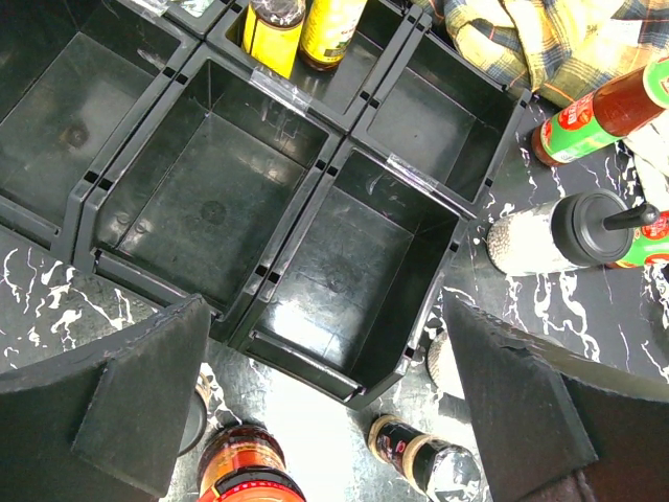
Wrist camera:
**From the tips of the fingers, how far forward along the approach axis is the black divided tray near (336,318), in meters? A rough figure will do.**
about 0.11 meters

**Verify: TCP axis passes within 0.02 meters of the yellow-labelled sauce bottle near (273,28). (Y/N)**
N

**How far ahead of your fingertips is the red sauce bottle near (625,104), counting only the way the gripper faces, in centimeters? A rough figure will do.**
about 25 centimeters

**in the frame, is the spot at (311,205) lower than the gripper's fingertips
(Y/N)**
N

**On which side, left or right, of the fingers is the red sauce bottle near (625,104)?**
right

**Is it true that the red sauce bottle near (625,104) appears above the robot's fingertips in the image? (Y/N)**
Y

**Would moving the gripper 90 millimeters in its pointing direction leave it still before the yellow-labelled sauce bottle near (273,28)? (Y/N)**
Y

